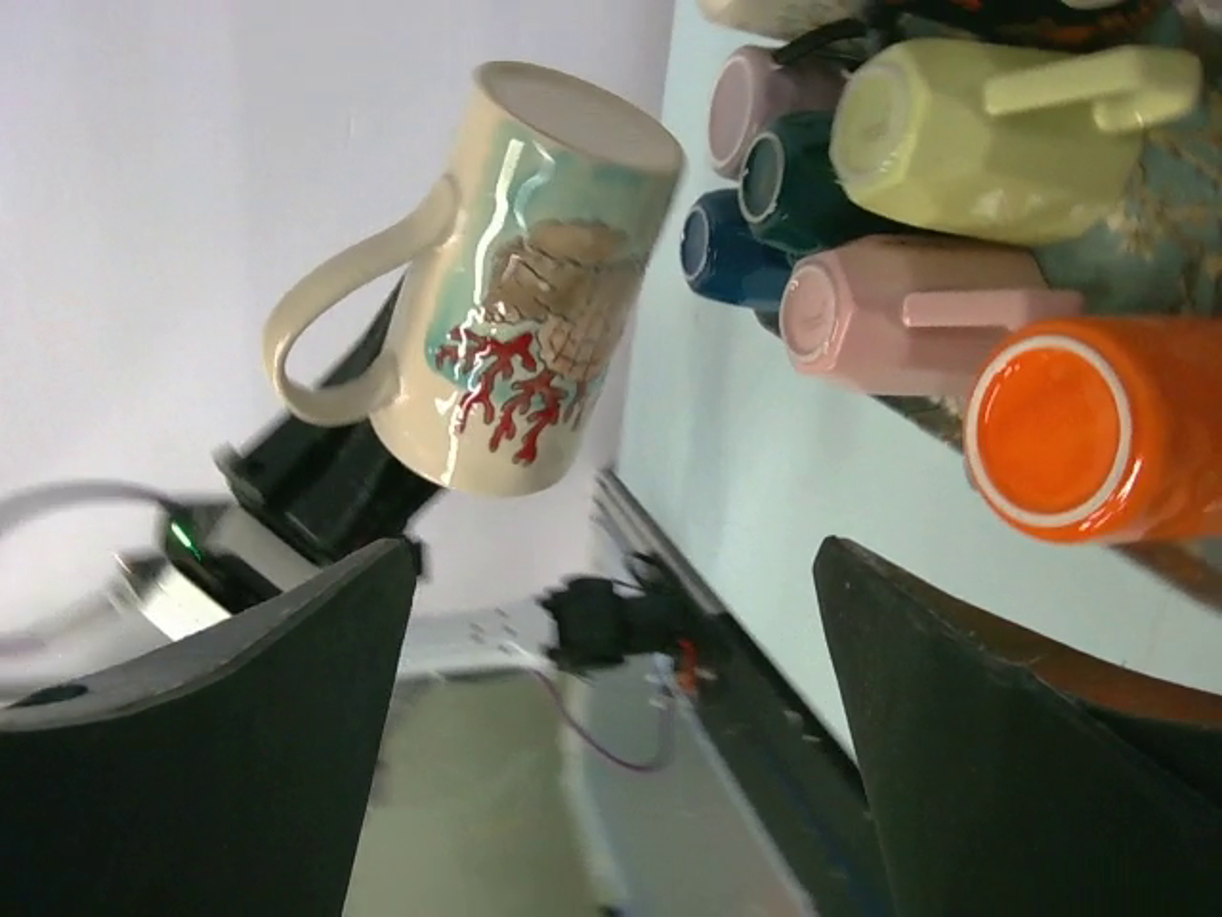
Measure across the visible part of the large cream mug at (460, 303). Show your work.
Real span: about 15.0 cm
Endpoints: (390, 452), (568, 76)
Apparent span = sqrt((568 - 390)^2 + (452 - 76)^2) = 416 px
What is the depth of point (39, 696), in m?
0.07
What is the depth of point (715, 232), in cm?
46.3
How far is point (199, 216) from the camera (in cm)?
78.1
